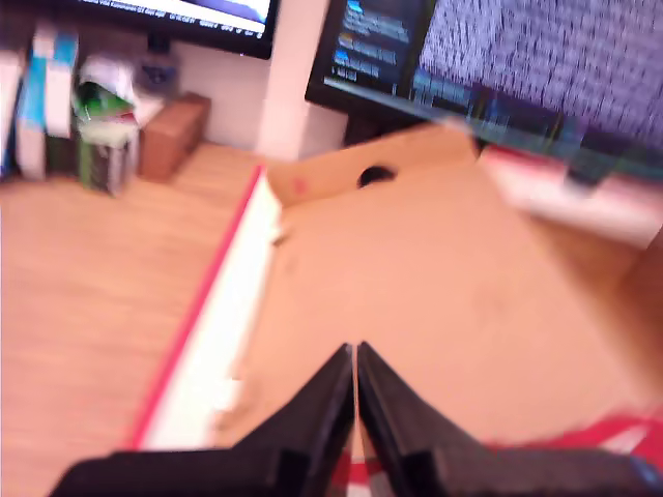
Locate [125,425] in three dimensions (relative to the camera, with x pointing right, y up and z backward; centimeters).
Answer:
(-11.2, -8.6, -24.3)

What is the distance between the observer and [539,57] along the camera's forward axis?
0.448 m

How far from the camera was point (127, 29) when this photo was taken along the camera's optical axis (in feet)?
1.516

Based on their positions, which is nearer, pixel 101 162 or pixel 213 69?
pixel 101 162

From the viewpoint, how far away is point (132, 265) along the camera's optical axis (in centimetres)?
35.2

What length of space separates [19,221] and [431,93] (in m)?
0.375

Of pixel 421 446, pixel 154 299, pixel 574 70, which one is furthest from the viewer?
pixel 574 70

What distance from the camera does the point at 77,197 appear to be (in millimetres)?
410

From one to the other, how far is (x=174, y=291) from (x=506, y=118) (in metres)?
0.354

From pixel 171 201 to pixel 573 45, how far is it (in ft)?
1.340

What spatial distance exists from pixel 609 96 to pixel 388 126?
21.6 centimetres

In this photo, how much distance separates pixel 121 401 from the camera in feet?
0.833

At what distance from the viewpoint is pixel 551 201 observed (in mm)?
483

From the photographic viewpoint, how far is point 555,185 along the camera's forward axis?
0.475m

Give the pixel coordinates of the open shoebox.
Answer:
[415, 159]

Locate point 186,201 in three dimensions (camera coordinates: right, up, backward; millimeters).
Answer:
(-153, 56, -459)

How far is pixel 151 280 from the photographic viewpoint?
0.345 metres

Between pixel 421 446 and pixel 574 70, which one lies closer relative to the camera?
pixel 421 446
